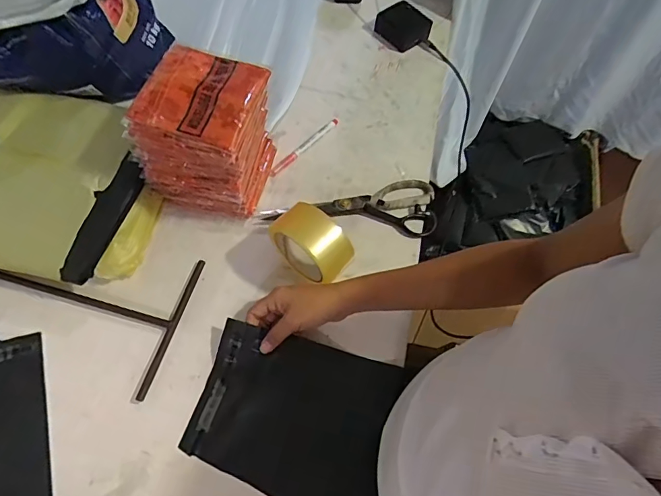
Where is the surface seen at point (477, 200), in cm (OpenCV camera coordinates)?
(34.9, -11.3, 107.0)

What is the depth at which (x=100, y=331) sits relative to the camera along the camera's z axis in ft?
1.79

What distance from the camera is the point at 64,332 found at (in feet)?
1.78

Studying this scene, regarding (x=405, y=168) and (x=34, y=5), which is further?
(x=405, y=168)

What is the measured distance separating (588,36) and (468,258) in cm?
83.2

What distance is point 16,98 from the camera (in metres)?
0.60

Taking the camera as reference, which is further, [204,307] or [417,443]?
[204,307]

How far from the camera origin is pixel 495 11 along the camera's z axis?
88.9 centimetres

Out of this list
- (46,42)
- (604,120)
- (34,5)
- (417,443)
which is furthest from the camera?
(604,120)

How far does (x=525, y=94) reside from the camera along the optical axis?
1.14 meters

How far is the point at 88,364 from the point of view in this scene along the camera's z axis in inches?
20.80

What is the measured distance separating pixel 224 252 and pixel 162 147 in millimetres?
162

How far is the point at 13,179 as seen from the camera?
22.37 inches

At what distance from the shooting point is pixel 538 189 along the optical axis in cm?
104.0

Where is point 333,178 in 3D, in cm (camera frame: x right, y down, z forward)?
(0.5, -10.4, 67.6)

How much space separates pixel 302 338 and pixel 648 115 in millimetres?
1051

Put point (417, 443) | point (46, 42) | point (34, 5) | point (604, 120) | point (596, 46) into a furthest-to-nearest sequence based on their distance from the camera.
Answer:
1. point (604, 120)
2. point (596, 46)
3. point (46, 42)
4. point (34, 5)
5. point (417, 443)

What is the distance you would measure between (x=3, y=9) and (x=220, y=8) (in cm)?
52.0

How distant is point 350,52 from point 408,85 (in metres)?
0.12

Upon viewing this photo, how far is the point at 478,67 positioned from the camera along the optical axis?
1010 mm

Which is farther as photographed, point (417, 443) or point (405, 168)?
point (405, 168)

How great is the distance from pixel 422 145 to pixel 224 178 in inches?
12.80

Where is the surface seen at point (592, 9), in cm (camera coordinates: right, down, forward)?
(54.9, -49.9, 94.3)
